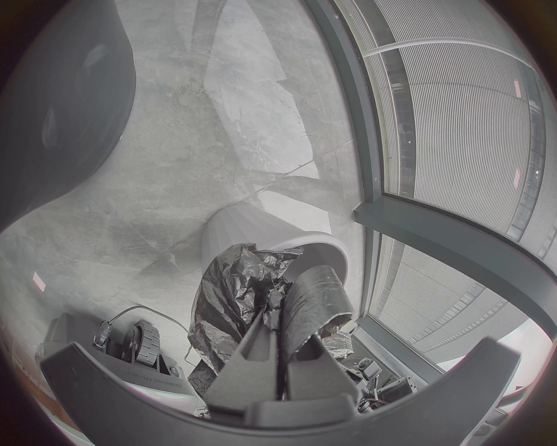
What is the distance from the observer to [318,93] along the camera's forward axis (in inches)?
12.76

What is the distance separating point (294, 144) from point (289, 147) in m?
0.019

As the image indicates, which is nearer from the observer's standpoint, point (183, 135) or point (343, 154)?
point (183, 135)

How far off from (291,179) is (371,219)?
359 millimetres

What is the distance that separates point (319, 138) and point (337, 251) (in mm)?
339

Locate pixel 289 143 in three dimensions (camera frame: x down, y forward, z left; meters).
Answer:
(-0.201, 0.346, -0.028)

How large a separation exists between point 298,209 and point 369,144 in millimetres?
338

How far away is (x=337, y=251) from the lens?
7.46 inches

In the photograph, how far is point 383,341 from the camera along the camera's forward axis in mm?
1112

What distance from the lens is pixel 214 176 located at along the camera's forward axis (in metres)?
0.293

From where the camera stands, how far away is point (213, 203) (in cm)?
31.2

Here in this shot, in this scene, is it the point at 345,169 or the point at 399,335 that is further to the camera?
the point at 399,335

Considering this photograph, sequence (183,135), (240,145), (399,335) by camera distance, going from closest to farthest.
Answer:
(183,135)
(240,145)
(399,335)

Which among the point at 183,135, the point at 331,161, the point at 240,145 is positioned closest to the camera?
the point at 183,135

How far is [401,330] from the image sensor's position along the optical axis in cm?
99.9

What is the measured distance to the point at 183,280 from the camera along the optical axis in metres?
0.333

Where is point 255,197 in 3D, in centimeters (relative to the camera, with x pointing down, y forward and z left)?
(-6.3, 35.6, 5.6)

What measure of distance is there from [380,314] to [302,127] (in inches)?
68.44

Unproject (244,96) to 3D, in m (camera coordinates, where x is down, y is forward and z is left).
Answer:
(-0.271, 0.255, 0.073)

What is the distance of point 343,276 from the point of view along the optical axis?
21.8cm

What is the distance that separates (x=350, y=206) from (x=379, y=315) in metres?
1.424

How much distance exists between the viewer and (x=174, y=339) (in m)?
0.369

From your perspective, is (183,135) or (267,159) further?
(267,159)
